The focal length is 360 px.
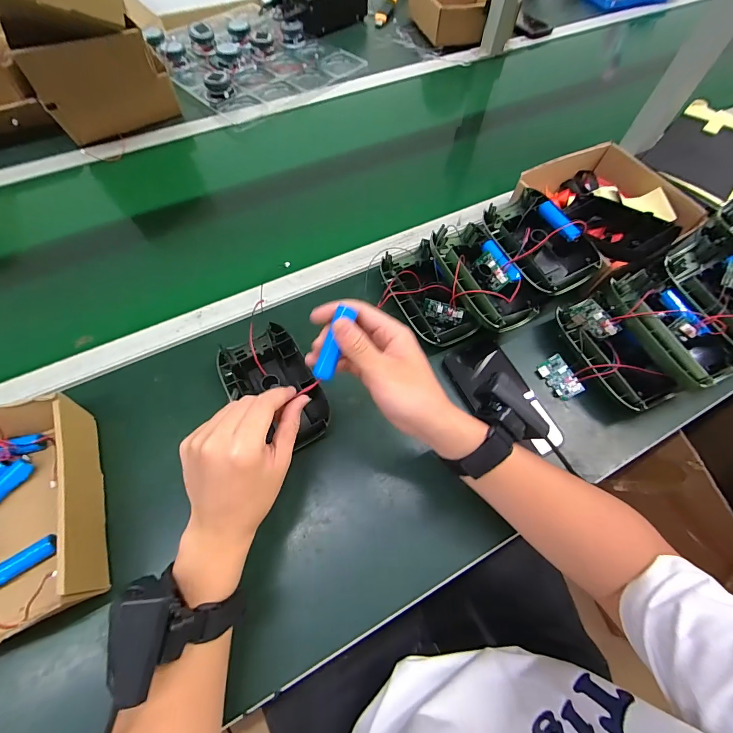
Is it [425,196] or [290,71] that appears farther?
[425,196]

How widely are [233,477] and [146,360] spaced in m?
0.285

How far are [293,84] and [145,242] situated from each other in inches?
18.54

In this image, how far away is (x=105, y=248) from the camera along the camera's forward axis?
75.1cm

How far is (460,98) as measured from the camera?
3.116 ft

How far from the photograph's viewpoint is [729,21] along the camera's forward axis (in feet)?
1.611

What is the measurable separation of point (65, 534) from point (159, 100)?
72.3 cm

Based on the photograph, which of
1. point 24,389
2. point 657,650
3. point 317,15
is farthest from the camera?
point 317,15

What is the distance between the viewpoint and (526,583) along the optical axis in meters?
0.483

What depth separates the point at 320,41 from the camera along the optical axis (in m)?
0.841

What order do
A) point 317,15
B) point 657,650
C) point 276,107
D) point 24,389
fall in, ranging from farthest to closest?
point 317,15 > point 276,107 > point 24,389 > point 657,650

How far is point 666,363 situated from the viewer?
411 millimetres

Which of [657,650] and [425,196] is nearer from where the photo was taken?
[657,650]

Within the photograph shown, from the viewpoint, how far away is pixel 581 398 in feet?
1.508

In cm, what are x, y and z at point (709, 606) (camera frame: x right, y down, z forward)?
(25.3, 17.7, 26.6)

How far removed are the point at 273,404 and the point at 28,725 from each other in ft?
1.202

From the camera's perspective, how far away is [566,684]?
0.326 m

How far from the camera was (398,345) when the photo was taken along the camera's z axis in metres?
0.313

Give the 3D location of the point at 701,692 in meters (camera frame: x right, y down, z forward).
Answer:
(0.220, 0.213, 0.236)

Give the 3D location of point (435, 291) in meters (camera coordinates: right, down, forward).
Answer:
(0.094, -0.102, 0.487)

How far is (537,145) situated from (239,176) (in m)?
0.792

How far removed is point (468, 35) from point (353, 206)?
44.8 centimetres

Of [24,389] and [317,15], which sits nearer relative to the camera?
[24,389]
